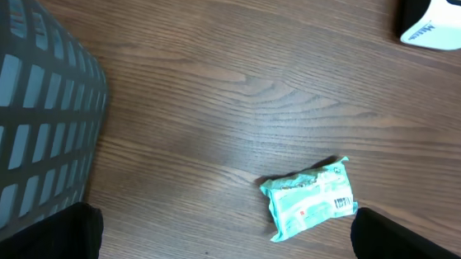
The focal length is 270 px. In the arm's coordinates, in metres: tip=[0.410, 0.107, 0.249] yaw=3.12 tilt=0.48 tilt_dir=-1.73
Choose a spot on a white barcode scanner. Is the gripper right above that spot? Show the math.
White barcode scanner: at (444, 22)
Where the gripper would land: (209, 153)
Gap right in the image ≈ 0.270 m
Gap up in the image ≈ 0.160 m
Image right, in the arm's axes = (cos(yaw), sin(yaw)) = (cos(3.12), sin(3.12)) = (-1.000, 0.022)
Image up, in the arm's axes = (-sin(yaw), cos(yaw)) = (-0.022, -1.000)
Move = gap right × image right + gap up × image up = 0.270 × (-1.000, 0.022) + 0.160 × (-0.022, -1.000) = (-0.274, -0.154) m
New position = tip + move = (0.410, 0.107) + (-0.274, -0.154) = (0.136, -0.047) m
Length of the move = √((-0.274)² + (-0.154)²) = 0.314 m
Lined up (within 0.02 m)? 0.314 ≥ 0.02, so no
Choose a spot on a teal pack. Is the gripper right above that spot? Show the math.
Teal pack: at (309, 195)
Where the gripper would land: (209, 153)
Gap right in the image ≈ 0.125 m
Gap up in the image ≈ -0.049 m
Image right, in the arm's axes = (cos(yaw), sin(yaw)) = (cos(3.12), sin(3.12)) = (-1.000, 0.022)
Image up, in the arm's axes = (-sin(yaw), cos(yaw)) = (-0.022, -1.000)
Move = gap right × image right + gap up × image up = 0.125 × (-1.000, 0.022) + (-0.049) × (-0.022, -1.000) = (-0.124, 0.052) m
New position = tip + move = (0.410, 0.107) + (-0.124, 0.052) = (0.286, 0.159) m
Length of the move = √((-0.124)² + 0.052²) = 0.134 m
Lined up (within 0.02 m)? 0.134 ≥ 0.02, so no
